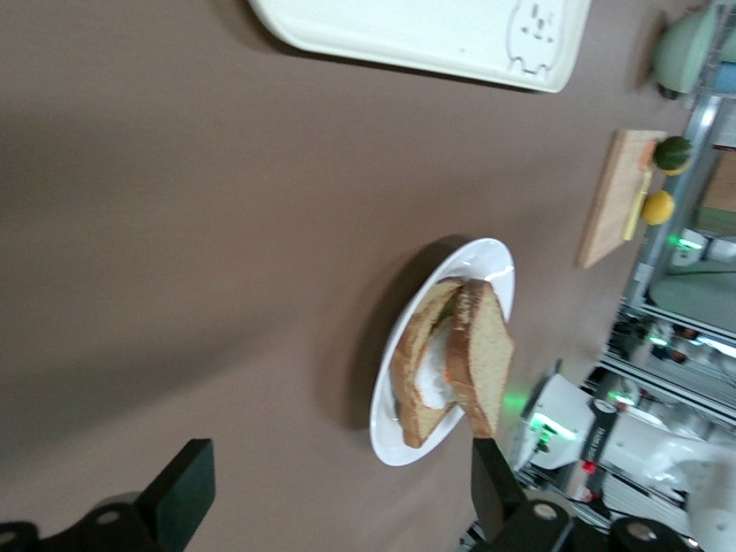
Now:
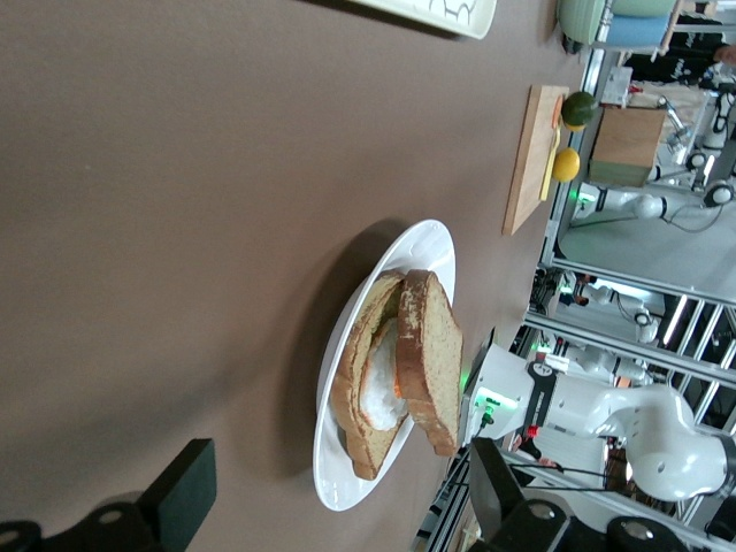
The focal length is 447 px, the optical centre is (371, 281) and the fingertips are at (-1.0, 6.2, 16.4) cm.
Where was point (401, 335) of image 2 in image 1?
[454, 327]
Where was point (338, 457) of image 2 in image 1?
[392, 423]
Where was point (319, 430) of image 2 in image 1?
[377, 392]
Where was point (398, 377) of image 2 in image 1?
[448, 363]
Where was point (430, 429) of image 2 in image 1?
[471, 413]
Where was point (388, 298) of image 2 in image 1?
[448, 298]
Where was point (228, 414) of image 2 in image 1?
[311, 361]
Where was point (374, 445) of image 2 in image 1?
[422, 419]
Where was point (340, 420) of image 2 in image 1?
[396, 392]
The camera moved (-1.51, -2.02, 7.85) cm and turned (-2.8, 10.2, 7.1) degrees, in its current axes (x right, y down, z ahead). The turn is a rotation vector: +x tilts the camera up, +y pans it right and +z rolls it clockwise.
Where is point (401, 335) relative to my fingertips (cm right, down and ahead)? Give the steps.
Match in image 1: (454, 327)
Lens distortion: small
Without the rotation = (454, 327) rotated by (2.8, -10.2, -7.1) degrees = (377, 299)
Parallax in y = 299 - 335 = -36 px
Pixels from centre = 299 - 281 = 18 px
Depth = (focal length · move down - pixels from centre · move ahead) / parallax = (447 · (-2.02) - 18 · 7.85) / (-36) = (-902.94 - 141.3) / (-36) = -1044.24 / (-36) = 29.0 cm
Right of the camera = (x - centre x) · depth / focal length = (401 - 371) · 29.0 / 447 = 1.9 cm
Down from the camera = (y - centre y) · depth / focal length = (335 - 281) · 29.0 / 447 = 3.5 cm
Offset = (right, down, depth) - fingertips = (1.9, 3.5, 29.0) - (-1.0, 6.2, 16.4) = (2.9, -2.7, 12.6) cm
Between the fingers? no
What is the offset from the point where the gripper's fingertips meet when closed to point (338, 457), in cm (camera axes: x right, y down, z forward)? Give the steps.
Match in image 1: (392, 423)
Lens distortion: small
Without the rotation = (392, 423) rotated by (2.8, -10.2, -7.1) degrees = (329, 401)
Parallax in y = 401 - 457 = -56 px
Pixels from centre = 401 - 281 = 120 px
Depth = (focal length · move down - pixels from centre · move ahead) / parallax = (447 · (-2.02) - 120 · 7.85) / (-56) = (-902.94 - 942) / (-56) = -1844.94 / (-56) = 32.9 cm
Right of the camera = (x - centre x) · depth / focal length = (338 - 371) · 32.9 / 447 = -2.4 cm
Down from the camera = (y - centre y) · depth / focal length = (457 - 281) · 32.9 / 447 = 13.0 cm
Offset = (right, down, depth) - fingertips = (-2.4, 13.0, 32.9) - (-1.0, 6.2, 16.4) = (-1.4, 6.8, 16.5) cm
Between the fingers? no
